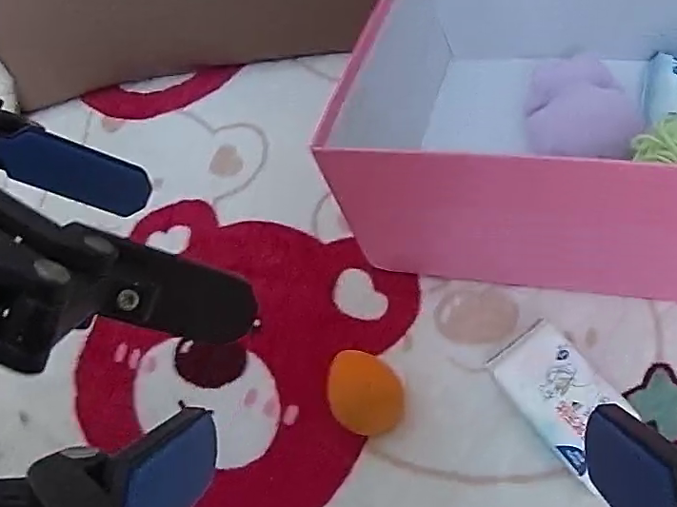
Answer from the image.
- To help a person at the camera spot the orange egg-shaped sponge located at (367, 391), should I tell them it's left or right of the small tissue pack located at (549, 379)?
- left
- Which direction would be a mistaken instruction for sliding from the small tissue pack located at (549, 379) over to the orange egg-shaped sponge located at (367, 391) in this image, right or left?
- right
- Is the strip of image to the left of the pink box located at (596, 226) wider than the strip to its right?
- yes
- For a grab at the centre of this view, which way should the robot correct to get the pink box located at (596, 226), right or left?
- right
